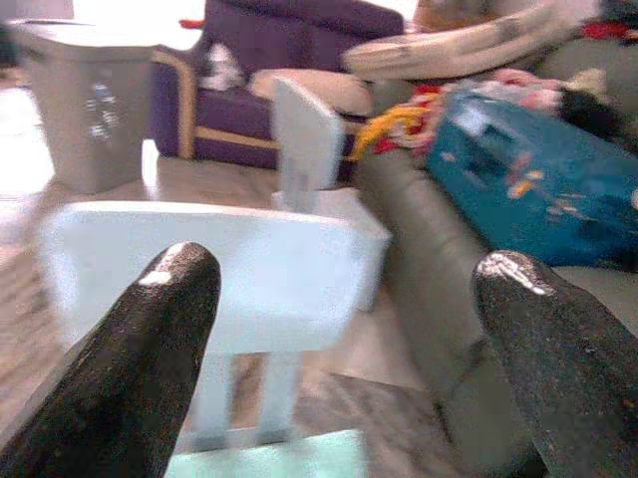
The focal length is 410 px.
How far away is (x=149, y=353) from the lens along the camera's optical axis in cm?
6.5

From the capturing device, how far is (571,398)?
0.219 feet

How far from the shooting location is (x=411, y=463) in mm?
923

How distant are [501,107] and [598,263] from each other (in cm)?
48.3

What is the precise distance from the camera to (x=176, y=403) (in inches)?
2.96

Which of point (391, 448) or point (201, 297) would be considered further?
point (391, 448)

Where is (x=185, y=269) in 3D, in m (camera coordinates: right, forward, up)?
(-0.029, 0.086, -0.006)

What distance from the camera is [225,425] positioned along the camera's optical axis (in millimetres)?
583

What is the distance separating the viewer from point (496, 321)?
0.295 feet

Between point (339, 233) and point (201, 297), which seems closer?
point (201, 297)

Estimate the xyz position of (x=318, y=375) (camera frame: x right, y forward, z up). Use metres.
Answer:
(-0.012, 1.074, -0.362)

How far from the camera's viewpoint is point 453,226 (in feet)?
3.340

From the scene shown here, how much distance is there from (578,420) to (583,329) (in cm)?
1.5

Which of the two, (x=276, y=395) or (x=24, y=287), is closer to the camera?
(x=276, y=395)

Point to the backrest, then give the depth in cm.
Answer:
[274,267], 49.5 cm

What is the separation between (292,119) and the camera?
1037mm

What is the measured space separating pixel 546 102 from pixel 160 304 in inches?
58.65

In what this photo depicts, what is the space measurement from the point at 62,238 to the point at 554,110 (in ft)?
4.512
